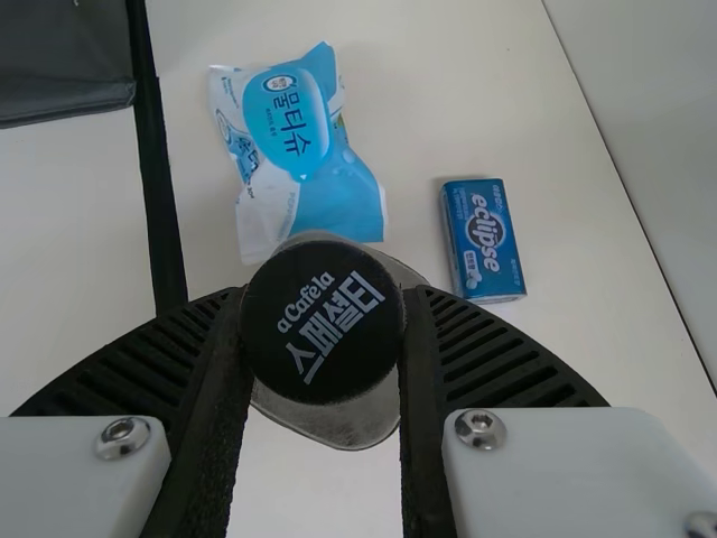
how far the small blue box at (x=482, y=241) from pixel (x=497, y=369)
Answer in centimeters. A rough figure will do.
20 cm
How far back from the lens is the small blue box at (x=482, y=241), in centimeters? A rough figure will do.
27 cm
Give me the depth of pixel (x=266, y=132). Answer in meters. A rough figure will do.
0.23 m
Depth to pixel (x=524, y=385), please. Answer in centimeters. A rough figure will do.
8 cm
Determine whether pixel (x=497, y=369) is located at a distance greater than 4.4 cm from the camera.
yes
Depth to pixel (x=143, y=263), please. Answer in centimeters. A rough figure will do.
27 cm
